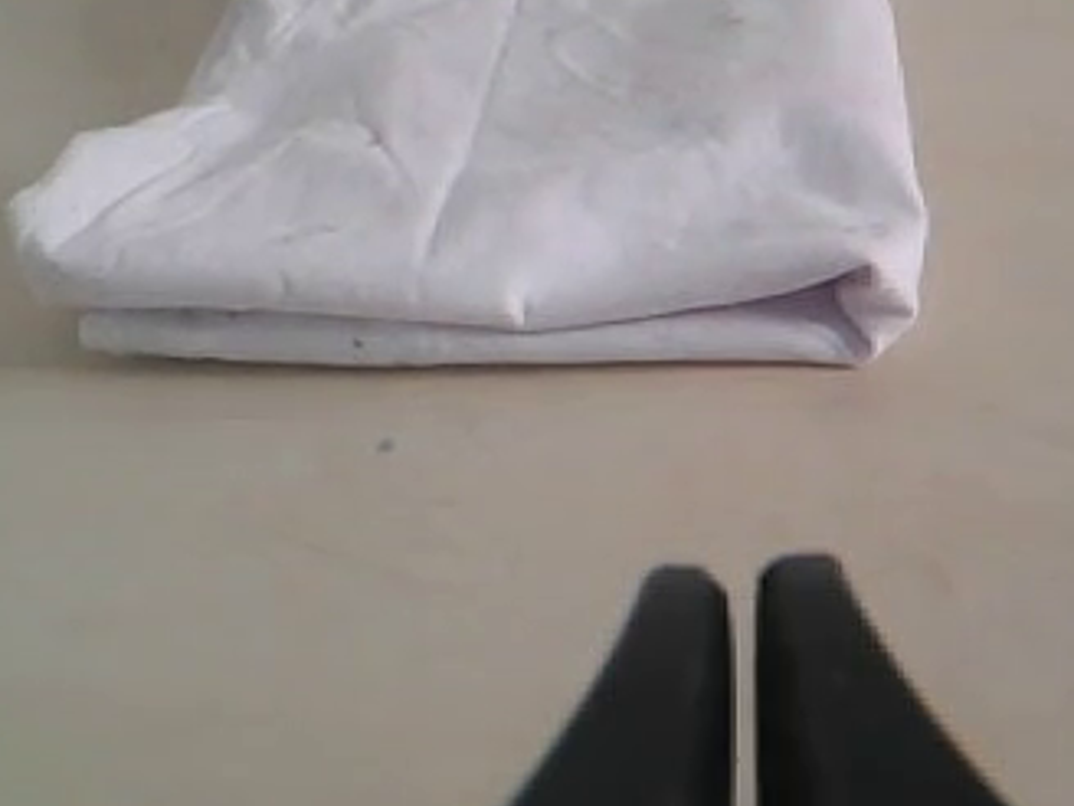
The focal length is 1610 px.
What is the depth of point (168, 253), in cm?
40.9
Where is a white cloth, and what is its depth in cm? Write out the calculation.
Pixel: (545, 90)
Endpoints: (69, 145), (894, 45)
Apparent span = √((894 - 69)² + (145 - 45)²) = 831 px
True span ≈ 22.9 cm
Depth = focal length · true span / apparent span = 1610 · 22.9 / 831 = 44.4 cm
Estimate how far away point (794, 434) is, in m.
0.384
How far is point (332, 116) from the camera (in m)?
0.462
